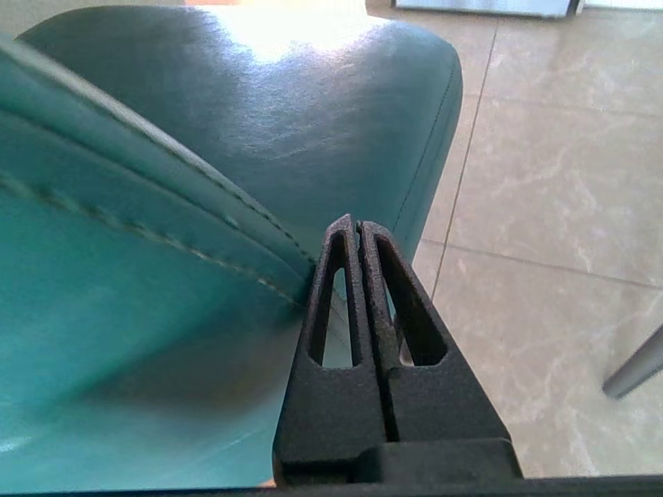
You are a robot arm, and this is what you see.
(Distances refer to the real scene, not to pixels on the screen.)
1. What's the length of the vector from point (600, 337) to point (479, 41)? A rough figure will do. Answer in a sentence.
The actual distance between point (600, 337) and point (479, 41) is close to 116 centimeters.
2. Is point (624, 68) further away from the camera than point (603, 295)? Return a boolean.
true
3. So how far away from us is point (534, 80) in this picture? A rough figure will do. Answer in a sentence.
The camera is separated from point (534, 80) by 140 centimeters.
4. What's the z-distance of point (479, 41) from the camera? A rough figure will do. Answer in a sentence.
Along the camera's viewing axis, point (479, 41) is 157 centimeters out.
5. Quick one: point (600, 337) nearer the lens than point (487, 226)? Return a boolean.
true
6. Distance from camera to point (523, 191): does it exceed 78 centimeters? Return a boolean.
true
